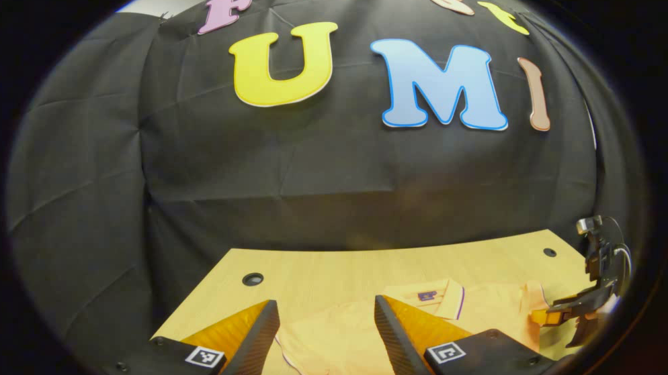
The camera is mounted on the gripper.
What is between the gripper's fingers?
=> Nothing is gripped between them.
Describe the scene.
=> A wrist or hand-held fisheye camera looks over a pale wooden table with a pale yellowish shirt lying on it, and two gripper fingers with black and orange parts reach in from the bottom. Behind the table hangs a black cloth with large colourful letters, including a yellow U and a blue M. Another gripper-like device is visible at the right edge.
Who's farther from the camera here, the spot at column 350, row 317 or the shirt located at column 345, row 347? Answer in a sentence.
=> As for the spot at column 350, row 317 and the shirt located at column 345, row 347, the farther away is the spot at column 350, row 317.
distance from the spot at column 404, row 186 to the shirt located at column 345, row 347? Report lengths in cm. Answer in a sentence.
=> Taking depth into account, the spot at column 404, row 186 and the shirt located at column 345, row 347 are 46.1 cm apart.
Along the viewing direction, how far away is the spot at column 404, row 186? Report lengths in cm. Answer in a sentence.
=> The spot at column 404, row 186 lies at roughly 56.2 cm from the camera.
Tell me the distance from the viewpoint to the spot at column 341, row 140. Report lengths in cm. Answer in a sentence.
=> The estimated depth of the spot at column 341, row 140 from the camera is 56.1 cm.
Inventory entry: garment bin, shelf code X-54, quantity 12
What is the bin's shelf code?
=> The garment bin's shelf code is X-54.
